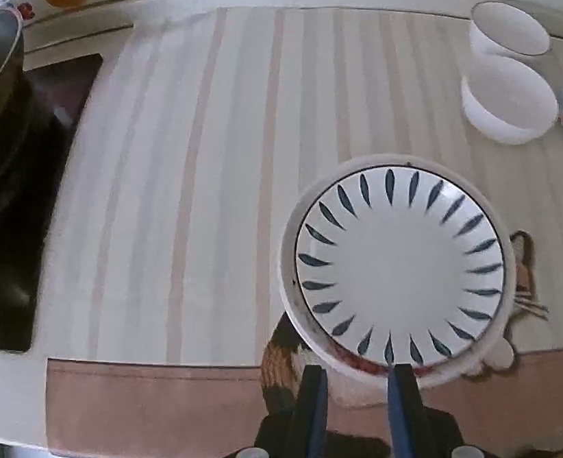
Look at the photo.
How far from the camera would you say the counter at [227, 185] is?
16.5 in

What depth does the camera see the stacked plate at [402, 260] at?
14.0 in

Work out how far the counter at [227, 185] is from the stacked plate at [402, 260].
7.4 in

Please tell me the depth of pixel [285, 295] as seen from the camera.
12.9 in

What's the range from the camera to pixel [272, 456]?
3.0 in

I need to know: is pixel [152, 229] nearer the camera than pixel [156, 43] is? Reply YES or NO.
YES

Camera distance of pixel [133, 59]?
20.2 in

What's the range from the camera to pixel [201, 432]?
12.8 in

